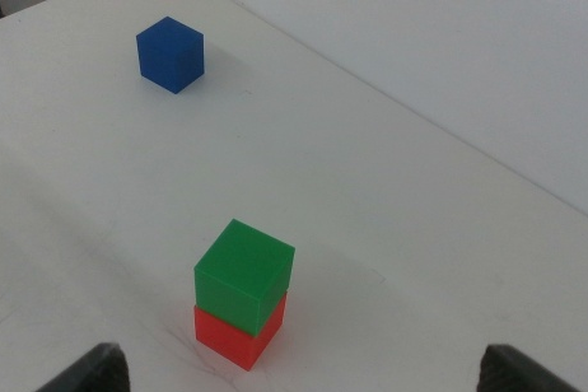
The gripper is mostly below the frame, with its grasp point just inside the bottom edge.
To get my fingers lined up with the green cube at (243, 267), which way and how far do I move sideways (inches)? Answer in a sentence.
Lining my fingers up with the green cube at (243, 267) takes a sideways move of 1.2 in left.
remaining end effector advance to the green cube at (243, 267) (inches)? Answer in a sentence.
Counting only the direction the gripper points, the green cube at (243, 267) is ahead of the jaw tips by 9.8 in.
